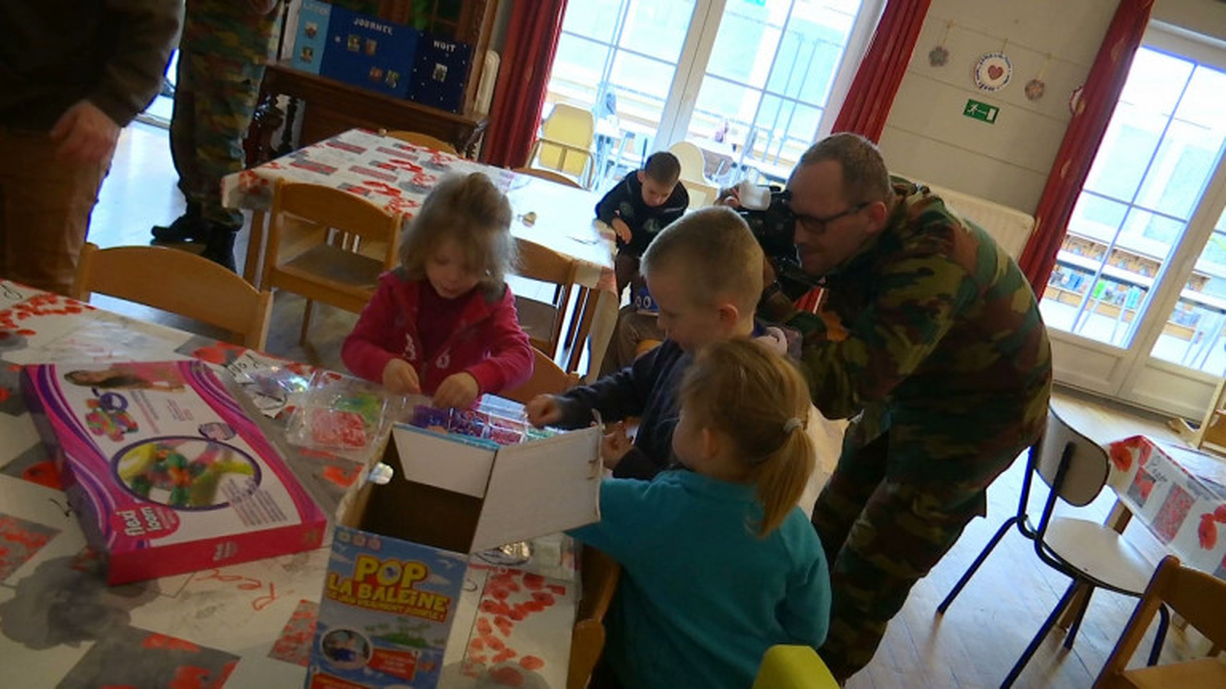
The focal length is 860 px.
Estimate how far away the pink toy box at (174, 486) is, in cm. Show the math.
Edges: (23, 368), (322, 543)
Actual span ≈ 38.8 cm
Span in pixels = √((322 − 23)² + (543 − 368)²) = 346 px
Depth = focal length × actual span ÷ span in pixels = 860 × 38.8 ÷ 346 = 96.4 cm
